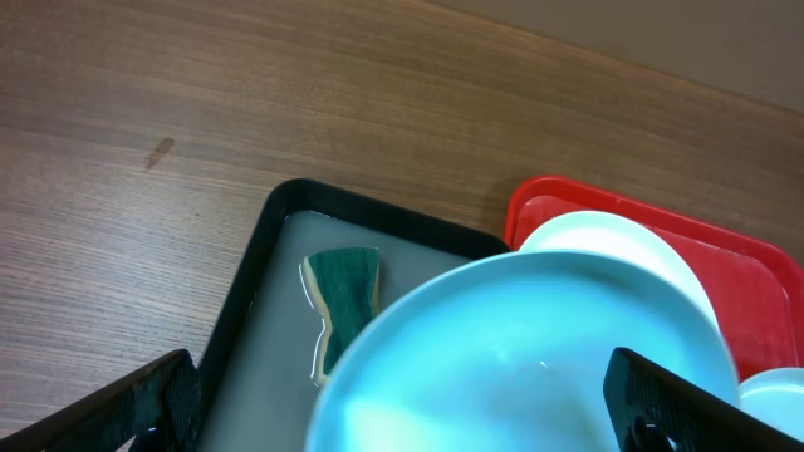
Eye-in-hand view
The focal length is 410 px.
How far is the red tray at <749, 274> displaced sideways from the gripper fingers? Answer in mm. 329 mm right.
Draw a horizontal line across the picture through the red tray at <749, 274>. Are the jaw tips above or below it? The jaw tips appear below the red tray at <749, 274> in the picture.
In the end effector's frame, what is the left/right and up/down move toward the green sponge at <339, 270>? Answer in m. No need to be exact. Shift 0.04 m left and 0.08 m down.
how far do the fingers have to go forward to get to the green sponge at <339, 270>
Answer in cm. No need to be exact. Roughly 17 cm.
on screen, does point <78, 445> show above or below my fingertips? In the photo, point <78, 445> is below the fingertips.
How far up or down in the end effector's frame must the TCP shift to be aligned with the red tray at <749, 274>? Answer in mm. Go 136 mm down.
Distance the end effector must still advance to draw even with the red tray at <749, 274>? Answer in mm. About 254 mm.
